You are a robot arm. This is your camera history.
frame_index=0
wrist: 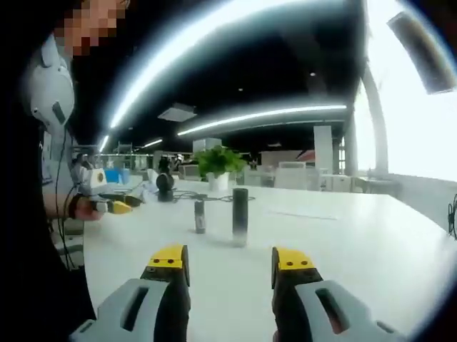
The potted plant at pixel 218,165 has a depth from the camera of thirty-eight inches.
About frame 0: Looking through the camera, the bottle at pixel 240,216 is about eleven inches away.
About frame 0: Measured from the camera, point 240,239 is eleven inches away.
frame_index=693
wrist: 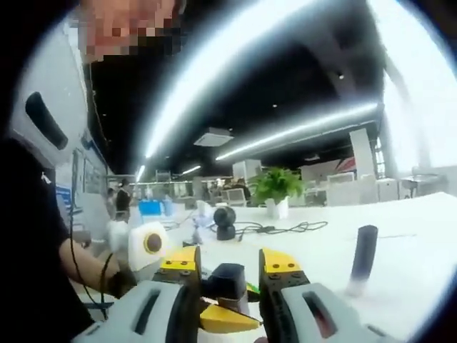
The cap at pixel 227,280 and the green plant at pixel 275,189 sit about thirty-one inches from each other.
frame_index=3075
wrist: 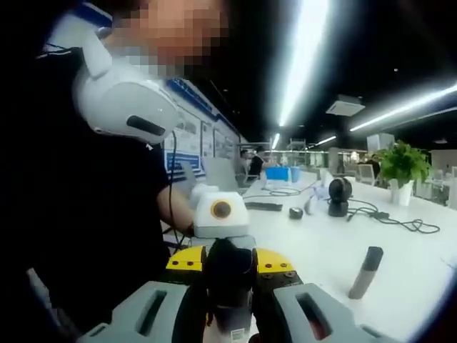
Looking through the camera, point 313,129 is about one hundred eighty-four inches away.
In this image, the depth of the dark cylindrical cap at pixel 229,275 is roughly three inches.
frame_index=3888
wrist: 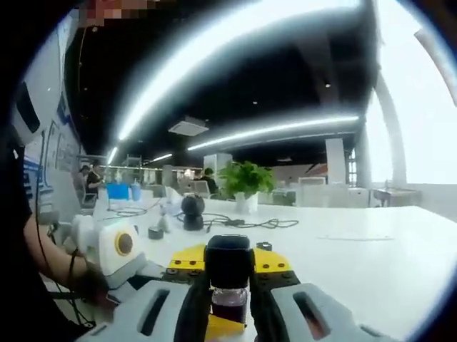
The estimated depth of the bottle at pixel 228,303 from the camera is three inches.
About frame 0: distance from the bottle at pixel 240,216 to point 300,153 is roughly two hundred eleven inches
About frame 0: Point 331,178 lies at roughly one hundred six inches from the camera.
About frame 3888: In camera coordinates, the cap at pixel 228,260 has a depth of three inches.
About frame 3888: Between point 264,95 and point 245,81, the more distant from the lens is point 264,95.
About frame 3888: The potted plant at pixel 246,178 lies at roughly thirty-three inches from the camera.
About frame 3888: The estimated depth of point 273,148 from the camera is one hundred ninety-five inches.
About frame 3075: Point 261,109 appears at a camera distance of one hundred fifty-six inches.
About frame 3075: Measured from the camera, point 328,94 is one hundred two inches away.
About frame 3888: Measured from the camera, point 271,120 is one hundred forty inches away.
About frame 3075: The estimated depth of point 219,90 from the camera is one hundred twenty-one inches.
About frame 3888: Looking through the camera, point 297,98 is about one hundred one inches away.
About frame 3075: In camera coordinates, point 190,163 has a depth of ninety-four inches.
